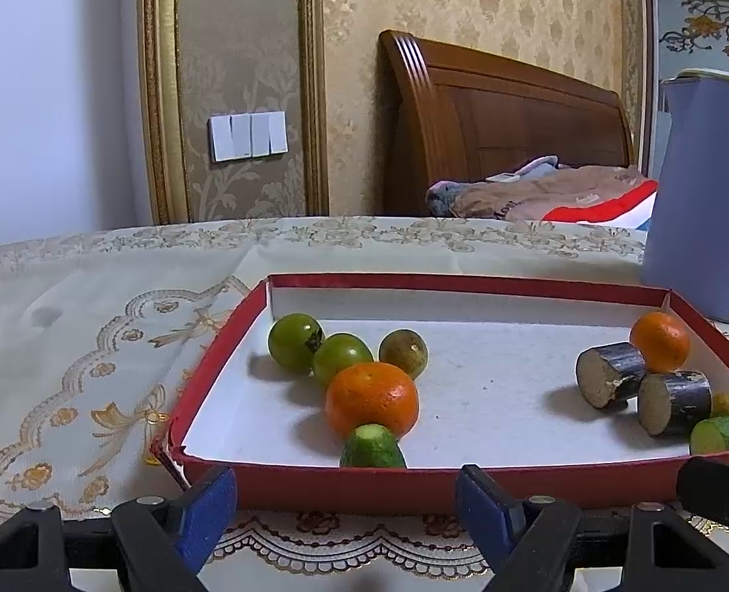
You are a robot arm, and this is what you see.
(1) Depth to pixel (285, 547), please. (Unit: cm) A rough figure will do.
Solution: 18
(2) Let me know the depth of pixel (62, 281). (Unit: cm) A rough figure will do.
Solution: 46
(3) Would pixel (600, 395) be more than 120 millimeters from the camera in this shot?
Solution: Yes
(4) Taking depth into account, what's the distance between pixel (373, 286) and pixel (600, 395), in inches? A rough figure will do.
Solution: 7
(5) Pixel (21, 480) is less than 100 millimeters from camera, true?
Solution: No
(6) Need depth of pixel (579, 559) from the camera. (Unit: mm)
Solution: 84
